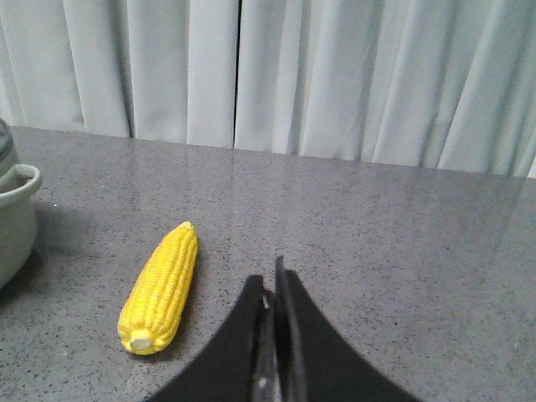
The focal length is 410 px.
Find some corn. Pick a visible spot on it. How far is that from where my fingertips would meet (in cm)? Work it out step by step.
Where the fingertips would meet: at (276, 304), depth ≈ 11.7 cm
Corn: at (149, 318), depth ≈ 34.1 cm
Ahead = object depth - fingertip depth = 34.1 - 11.7 = 22.4 cm
Right of the fingertips ≈ -9.9 cm
Down from the fingertips ≈ 7.3 cm
Total distance = √(ahead² + right² + down²) = √(22.4² + (-9.9)² + 7.3²) = 25.6 cm
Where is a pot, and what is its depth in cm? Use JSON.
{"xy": [19, 179], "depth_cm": 38.8}
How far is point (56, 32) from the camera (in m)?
0.716
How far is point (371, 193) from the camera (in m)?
0.675
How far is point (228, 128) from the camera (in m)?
0.782
